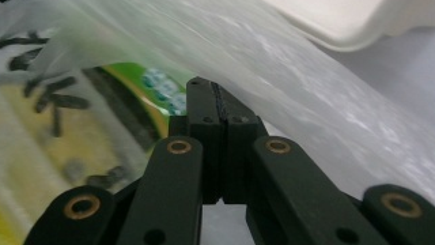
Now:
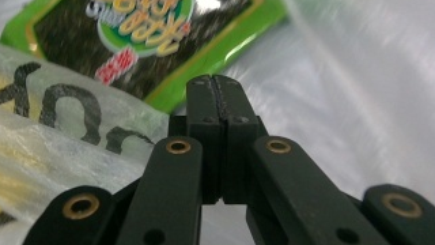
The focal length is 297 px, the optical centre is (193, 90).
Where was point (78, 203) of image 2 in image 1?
on the gripper
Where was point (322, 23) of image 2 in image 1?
hidden
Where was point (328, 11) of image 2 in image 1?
hidden
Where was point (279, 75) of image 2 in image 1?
hidden
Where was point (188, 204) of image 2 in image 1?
on the gripper
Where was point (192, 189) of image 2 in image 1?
on the gripper
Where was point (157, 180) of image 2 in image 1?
on the gripper
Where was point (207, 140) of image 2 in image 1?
on the gripper
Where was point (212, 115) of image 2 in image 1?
on the gripper
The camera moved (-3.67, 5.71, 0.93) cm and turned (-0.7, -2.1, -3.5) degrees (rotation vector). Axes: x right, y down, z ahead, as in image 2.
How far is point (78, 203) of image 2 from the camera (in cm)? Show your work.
Match in image 1: it moves with the camera, so can't triangulate
Depth ≈ 5.8 cm
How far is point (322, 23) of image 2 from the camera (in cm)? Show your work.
Match in image 1: hidden, so can't triangulate
Depth ≈ 13.4 cm
